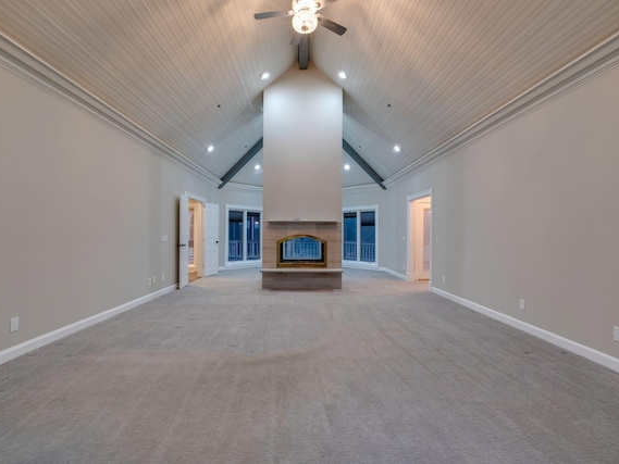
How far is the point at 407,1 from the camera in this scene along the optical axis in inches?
156

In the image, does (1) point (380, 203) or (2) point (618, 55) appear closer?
(2) point (618, 55)

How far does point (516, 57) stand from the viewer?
11.6ft

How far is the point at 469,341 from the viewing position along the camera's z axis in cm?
358

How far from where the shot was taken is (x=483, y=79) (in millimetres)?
4140

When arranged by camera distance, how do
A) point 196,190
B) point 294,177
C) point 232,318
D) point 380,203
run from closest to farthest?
point 232,318 → point 294,177 → point 196,190 → point 380,203

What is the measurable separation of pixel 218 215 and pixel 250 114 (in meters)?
3.12

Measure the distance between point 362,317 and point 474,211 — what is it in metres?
2.41

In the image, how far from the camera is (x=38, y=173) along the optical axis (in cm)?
311

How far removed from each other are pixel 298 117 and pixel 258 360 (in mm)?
5391

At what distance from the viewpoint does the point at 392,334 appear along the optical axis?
12.6 ft

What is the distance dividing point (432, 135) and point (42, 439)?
642 centimetres

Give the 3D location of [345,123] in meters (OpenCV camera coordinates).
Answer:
(0.93, -2.86, 8.81)

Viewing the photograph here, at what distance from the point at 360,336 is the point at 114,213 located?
3602mm

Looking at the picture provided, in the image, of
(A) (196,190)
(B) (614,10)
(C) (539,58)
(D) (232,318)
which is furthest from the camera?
(A) (196,190)

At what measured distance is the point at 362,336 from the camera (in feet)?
12.3

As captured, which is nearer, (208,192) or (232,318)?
(232,318)

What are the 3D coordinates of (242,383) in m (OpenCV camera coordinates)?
(-0.51, 1.13, 2.48)

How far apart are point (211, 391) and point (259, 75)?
5825mm

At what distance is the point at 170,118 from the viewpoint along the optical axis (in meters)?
5.46

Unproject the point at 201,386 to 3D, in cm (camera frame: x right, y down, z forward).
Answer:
(-79, 113, 241)

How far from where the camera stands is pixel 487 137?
4831mm
